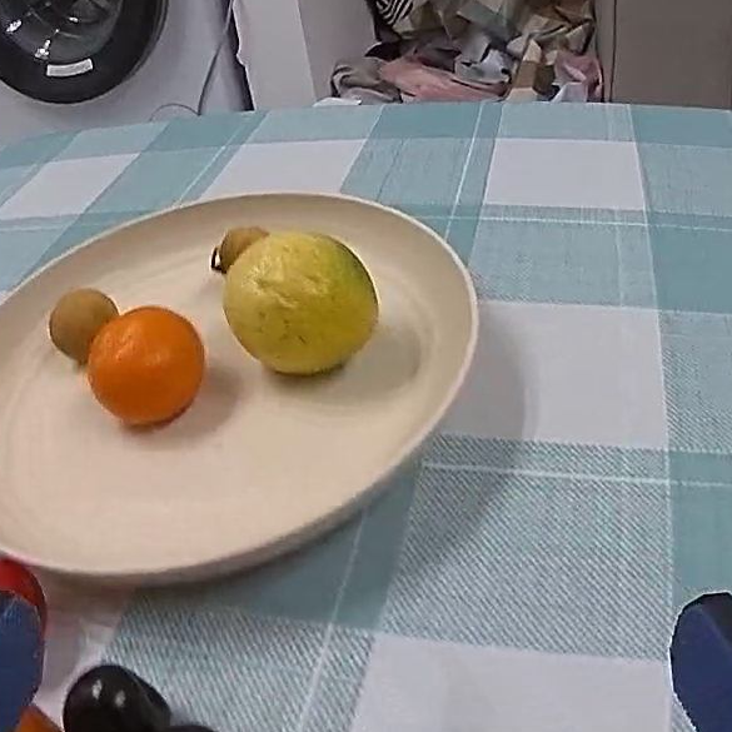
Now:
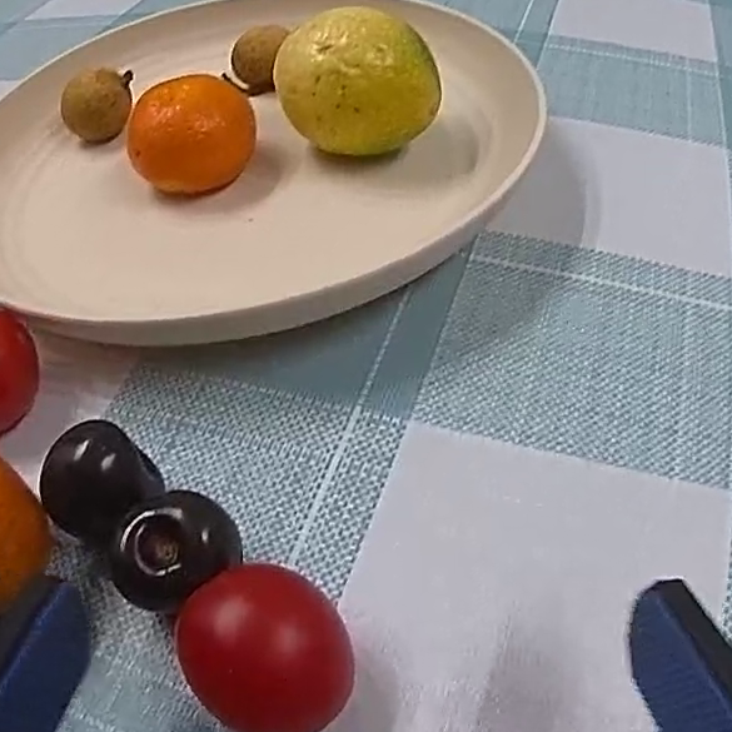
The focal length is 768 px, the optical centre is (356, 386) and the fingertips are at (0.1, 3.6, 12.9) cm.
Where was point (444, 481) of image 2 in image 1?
[412, 687]
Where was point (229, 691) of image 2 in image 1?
out of view
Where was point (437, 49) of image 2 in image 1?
[371, 257]
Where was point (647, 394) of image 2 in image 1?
[589, 581]
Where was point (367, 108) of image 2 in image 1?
[311, 336]
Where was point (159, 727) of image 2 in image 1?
out of view
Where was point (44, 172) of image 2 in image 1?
[24, 405]
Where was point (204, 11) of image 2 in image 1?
[153, 225]
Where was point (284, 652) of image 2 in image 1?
out of view
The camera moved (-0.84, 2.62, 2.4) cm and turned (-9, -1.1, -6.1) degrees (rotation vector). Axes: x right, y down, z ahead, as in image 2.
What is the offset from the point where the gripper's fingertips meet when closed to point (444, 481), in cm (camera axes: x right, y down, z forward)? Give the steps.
In image 1: (412, 687)
Lens distortion: too large to triangulate
Depth by eye ~ 16.7 cm
Right of the camera = (x - centre x) * depth / focal length = (444 - 356) * 16.7 / 768 = 1.9 cm
Down from the camera = (y - centre y) * depth / focal length = (481 - 386) * 16.7 / 768 = 2.1 cm
From the fingertips = (right, down, depth) - fingertips = (1.9, 2.1, 16.7) - (0.1, 3.6, 12.9) = (1.8, -1.5, 3.8) cm
Between the fingers? no
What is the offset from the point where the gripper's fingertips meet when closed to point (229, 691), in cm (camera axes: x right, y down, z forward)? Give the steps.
In image 1: out of view, so can't triangulate
Depth by eye ~ 11.7 cm
Right of the camera ~ -2.1 cm
Down from the camera ~ 5.0 cm
From the fingertips = (right, down, depth) - fingertips = (-2.1, 5.0, 11.7) - (0.1, 3.6, 12.9) = (-2.2, 1.4, -1.2) cm
Between the fingers? maybe
